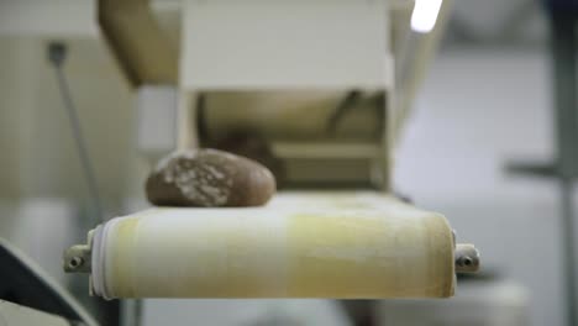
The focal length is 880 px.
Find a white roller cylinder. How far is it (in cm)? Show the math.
Pixel: (277, 252)
Opposite edges: (94, 254), (452, 247)
Size in the image = √((452 - 94)² + (254 - 247)²) = 358 px
True size ≈ 46.6 cm
Depth = focal length × true size / size in the image = 880 × 46.6 / 358 = 114.5 cm
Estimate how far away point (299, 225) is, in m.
1.169
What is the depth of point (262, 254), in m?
1.136
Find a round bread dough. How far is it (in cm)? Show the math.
Pixel: (209, 180)
Opposite edges: (147, 179), (274, 182)
Size in the image = √((274 - 147)² + (182 - 179)²) = 127 px
True size ≈ 20.7 cm
Depth = focal length × true size / size in the image = 880 × 20.7 / 127 = 143.4 cm
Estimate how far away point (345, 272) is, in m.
1.134
